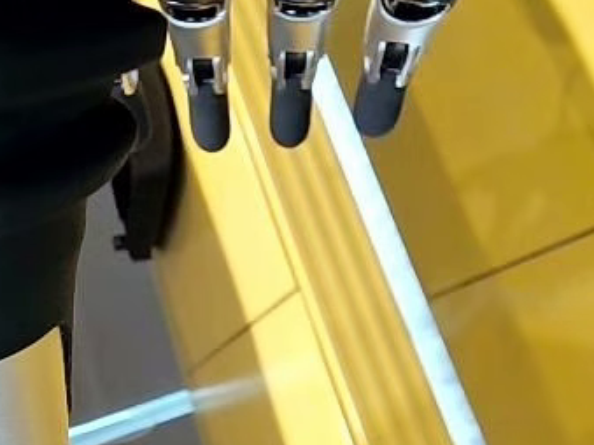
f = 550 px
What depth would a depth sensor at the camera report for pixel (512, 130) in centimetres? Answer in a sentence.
Judging by eye, pixel (512, 130) is 53 cm from the camera.
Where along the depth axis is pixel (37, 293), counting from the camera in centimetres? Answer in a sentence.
The range from the camera to pixel (37, 293) is 7 cm.
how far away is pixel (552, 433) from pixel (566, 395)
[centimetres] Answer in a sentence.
The Euclidean distance from pixel (566, 395) to pixel (552, 433) measures 5 cm.
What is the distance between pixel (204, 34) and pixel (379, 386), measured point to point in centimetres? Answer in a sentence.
The distance separating pixel (204, 34) and pixel (379, 386) is roughly 17 cm.
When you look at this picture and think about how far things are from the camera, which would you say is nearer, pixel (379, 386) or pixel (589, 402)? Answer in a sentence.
Comparing pixel (379, 386) and pixel (589, 402), the smaller distance from the camera belongs to pixel (379, 386).
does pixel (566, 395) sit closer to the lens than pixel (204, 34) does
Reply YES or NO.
NO
